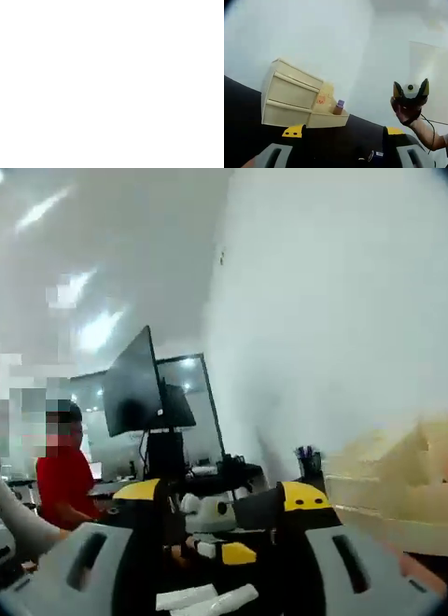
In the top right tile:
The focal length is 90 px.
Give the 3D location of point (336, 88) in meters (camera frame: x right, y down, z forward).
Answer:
(0.001, 0.038, 0.706)

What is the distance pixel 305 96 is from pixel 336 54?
1.641 feet

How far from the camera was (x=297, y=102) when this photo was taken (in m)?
0.198

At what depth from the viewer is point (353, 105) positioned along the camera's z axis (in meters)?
0.819

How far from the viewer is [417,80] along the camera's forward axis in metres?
0.507

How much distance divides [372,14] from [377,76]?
1059 millimetres

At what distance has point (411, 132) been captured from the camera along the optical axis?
0.413 m

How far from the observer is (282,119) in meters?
0.173

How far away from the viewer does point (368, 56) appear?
889 mm

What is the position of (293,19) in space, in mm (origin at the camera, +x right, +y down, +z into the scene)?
(-236, -343, 341)

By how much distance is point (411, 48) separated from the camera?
0.601 metres

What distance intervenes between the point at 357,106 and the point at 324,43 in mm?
604

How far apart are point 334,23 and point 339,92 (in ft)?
1.835

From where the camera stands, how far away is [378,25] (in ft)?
3.093

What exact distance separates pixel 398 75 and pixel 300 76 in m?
0.773

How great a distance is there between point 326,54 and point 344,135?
492 millimetres

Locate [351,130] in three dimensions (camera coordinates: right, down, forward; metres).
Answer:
(0.065, 0.200, 0.345)

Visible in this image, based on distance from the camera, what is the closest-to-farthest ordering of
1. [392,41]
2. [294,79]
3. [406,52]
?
[294,79]
[406,52]
[392,41]

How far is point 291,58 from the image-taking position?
399 millimetres

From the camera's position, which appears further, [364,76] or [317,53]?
[364,76]

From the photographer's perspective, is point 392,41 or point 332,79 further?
point 392,41

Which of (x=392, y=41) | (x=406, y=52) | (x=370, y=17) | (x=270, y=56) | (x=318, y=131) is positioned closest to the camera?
(x=318, y=131)

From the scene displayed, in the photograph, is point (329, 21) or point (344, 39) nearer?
point (329, 21)
